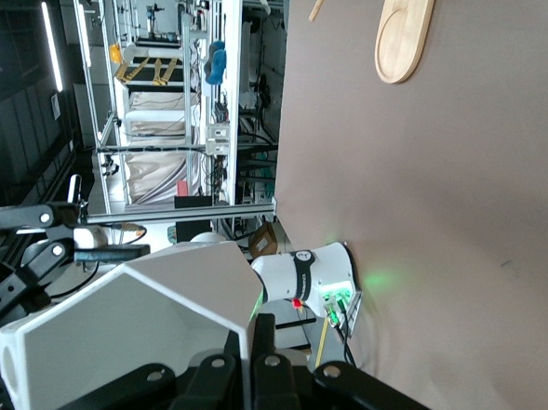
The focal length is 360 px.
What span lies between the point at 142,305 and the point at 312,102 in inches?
40.88

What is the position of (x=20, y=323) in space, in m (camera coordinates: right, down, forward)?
(-0.098, 0.046, 0.139)

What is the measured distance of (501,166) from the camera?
0.486 m

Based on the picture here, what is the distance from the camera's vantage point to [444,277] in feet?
1.999

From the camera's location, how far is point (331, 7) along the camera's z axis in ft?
3.099

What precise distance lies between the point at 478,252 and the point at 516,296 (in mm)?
79

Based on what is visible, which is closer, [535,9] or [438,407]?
[535,9]

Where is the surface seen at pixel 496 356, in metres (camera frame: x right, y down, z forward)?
(0.322, 0.219, 0.515)

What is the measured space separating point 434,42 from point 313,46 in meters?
0.559

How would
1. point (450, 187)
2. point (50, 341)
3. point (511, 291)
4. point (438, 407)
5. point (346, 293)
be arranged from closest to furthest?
point (50, 341) → point (511, 291) → point (450, 187) → point (438, 407) → point (346, 293)

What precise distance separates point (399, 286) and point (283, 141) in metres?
0.845

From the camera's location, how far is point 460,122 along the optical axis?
0.552 metres

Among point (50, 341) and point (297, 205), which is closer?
point (50, 341)

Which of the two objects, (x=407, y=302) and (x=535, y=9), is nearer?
(x=535, y=9)

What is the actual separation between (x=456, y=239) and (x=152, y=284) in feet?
1.825

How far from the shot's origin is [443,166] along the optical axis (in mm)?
594

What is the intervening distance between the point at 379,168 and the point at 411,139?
126 millimetres

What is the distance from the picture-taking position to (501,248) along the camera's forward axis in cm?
49.4

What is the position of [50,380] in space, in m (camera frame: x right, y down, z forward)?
(-0.084, 0.066, 0.136)

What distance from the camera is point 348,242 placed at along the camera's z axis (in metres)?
0.944

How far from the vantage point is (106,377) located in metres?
0.157

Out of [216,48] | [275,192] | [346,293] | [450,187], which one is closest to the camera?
[450,187]

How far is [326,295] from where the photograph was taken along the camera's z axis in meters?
0.905
